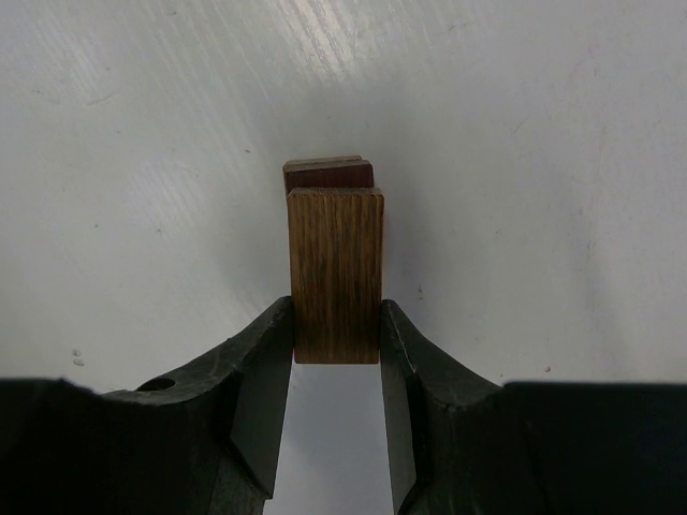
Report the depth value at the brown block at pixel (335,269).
Looks like 133 millimeters.
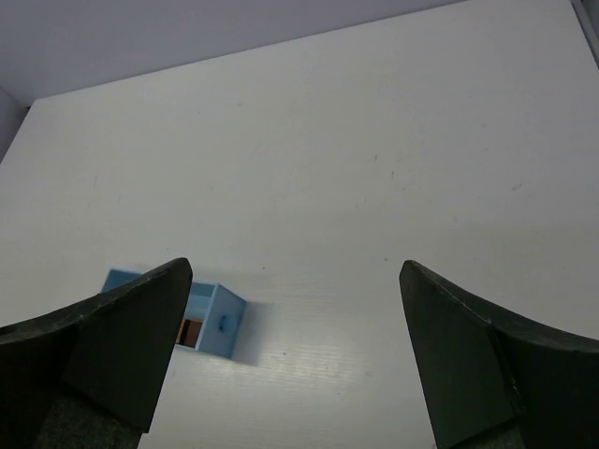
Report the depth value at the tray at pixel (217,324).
Looks like 408 millimeters.
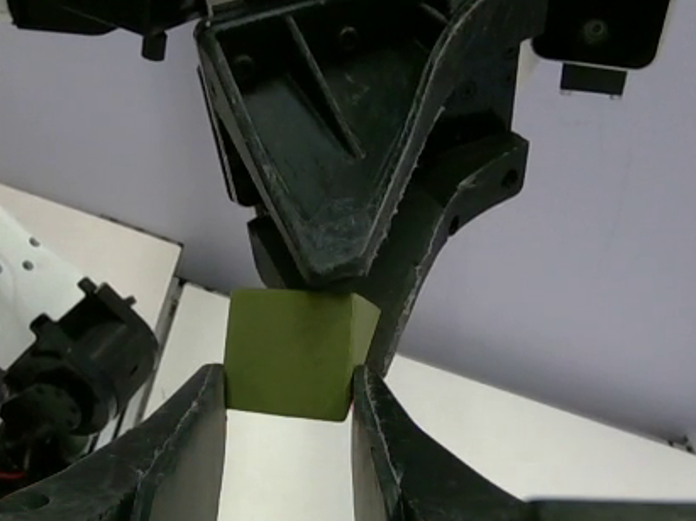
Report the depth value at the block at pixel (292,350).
Looks like 145 millimeters.
